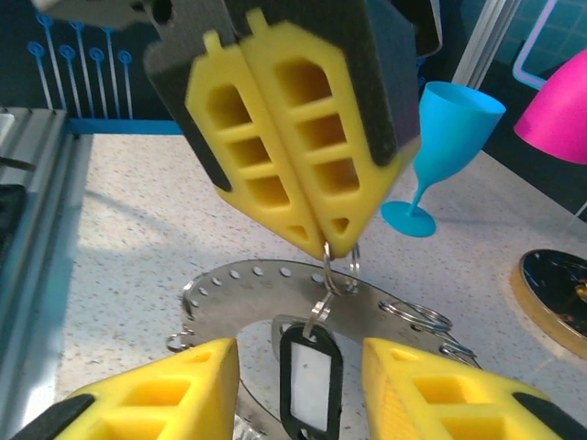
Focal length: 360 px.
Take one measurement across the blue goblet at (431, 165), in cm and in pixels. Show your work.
Actual span ≈ 18.3 cm
Edge pixels: (399, 231), (470, 88)
Span in pixels = √((470 - 399)² + (231 - 88)²) = 160 px
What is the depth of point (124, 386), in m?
0.067
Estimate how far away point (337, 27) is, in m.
0.062
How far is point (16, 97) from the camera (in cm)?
51.7
